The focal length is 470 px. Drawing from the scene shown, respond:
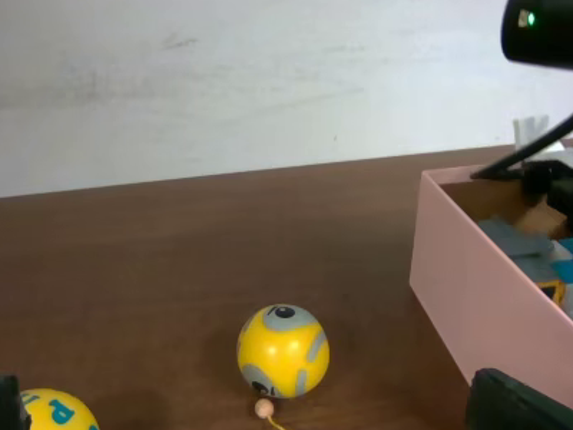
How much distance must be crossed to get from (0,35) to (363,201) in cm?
45.3

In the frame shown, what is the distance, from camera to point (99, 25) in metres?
0.519

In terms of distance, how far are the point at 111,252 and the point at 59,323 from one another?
0.106 meters

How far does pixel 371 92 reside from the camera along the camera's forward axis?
23.59 inches

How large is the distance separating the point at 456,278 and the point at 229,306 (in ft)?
0.577

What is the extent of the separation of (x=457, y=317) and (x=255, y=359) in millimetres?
136

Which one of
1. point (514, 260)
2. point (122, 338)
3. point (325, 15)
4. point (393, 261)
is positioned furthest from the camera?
point (325, 15)

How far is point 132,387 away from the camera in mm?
308

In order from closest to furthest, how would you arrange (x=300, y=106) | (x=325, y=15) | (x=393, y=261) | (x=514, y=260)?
(x=514, y=260), (x=393, y=261), (x=325, y=15), (x=300, y=106)

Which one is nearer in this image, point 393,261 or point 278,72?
point 393,261

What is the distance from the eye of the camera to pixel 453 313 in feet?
1.035

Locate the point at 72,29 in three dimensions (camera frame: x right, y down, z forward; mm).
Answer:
(-244, -212, 518)

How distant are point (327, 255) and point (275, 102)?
9.39 inches

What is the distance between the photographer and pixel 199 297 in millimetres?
392

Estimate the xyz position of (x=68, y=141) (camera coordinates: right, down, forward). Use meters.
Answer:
(-0.278, -0.094, 0.574)

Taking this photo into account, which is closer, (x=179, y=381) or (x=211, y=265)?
(x=179, y=381)

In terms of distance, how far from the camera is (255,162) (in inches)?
24.51

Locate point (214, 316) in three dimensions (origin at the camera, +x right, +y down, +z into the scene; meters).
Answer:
(-0.059, 0.082, 0.371)

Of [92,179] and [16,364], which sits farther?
[92,179]

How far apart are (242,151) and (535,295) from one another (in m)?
0.442

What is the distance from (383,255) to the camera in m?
0.434

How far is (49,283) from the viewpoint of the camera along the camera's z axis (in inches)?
16.58

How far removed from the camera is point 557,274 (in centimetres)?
29.6
